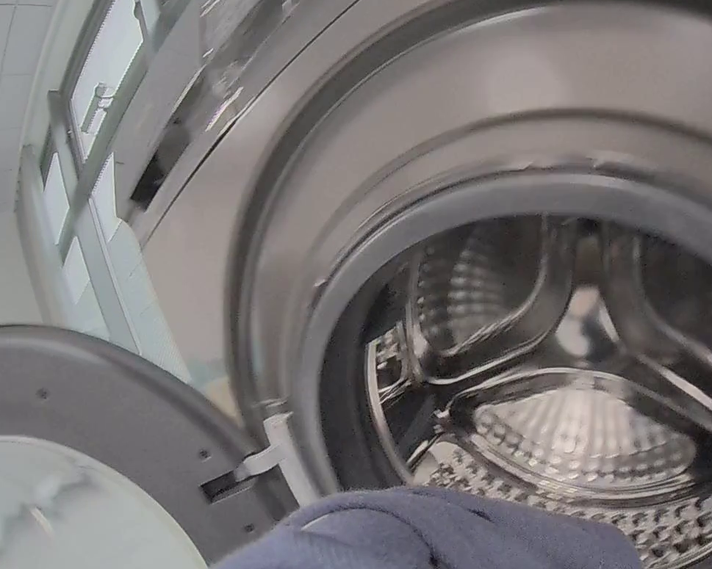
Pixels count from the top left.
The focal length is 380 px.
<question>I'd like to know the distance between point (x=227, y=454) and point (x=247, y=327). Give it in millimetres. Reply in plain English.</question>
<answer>Point (x=227, y=454) and point (x=247, y=327) sit about 95 mm from each other.</answer>
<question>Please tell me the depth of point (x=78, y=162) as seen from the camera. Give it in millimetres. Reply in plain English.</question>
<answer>Looking through the camera, point (x=78, y=162) is about 2373 mm away.</answer>
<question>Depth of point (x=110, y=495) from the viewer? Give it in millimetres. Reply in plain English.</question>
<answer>As far as I can tell, point (x=110, y=495) is 223 mm from the camera.</answer>
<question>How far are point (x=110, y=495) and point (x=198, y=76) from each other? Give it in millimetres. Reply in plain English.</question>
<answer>The vector from point (x=110, y=495) to point (x=198, y=76) has a length of 289 mm.</answer>
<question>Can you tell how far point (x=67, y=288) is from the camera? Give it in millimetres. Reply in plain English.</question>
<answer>Measured from the camera, point (x=67, y=288) is 2711 mm away.</answer>
